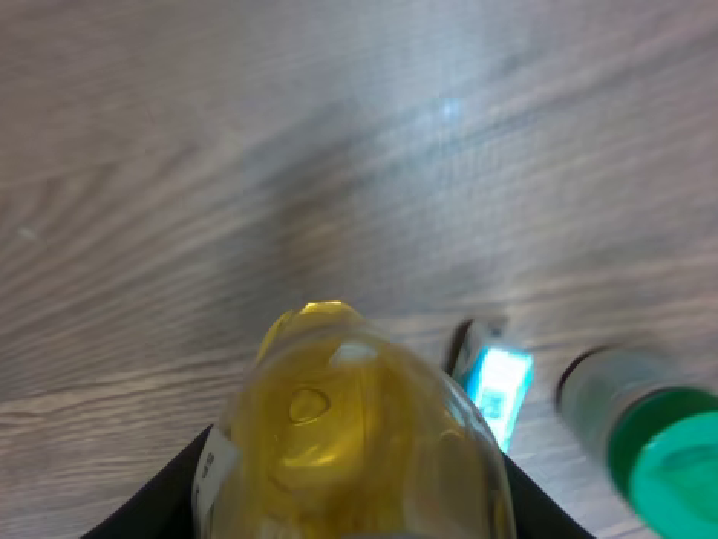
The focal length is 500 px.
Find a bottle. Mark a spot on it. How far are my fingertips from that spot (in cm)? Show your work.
Where the fingertips would meet: pixel (338, 453), depth: about 9.5 cm
Bottle: pixel (697, 461), depth: about 20.9 cm
Ahead = object depth - fingertip depth = 20.9 - 9.5 = 11.4 cm
Right of the fingertips: about 15.2 cm
Down from the fingertips: about 4.5 cm
Total distance = sqrt(ahead^2 + right^2 + down^2) = sqrt(11.4^2 + 15.2^2 + 4.5^2) = 19.5 cm
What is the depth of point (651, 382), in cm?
23.4
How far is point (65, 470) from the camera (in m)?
0.317
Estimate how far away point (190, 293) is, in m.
0.290
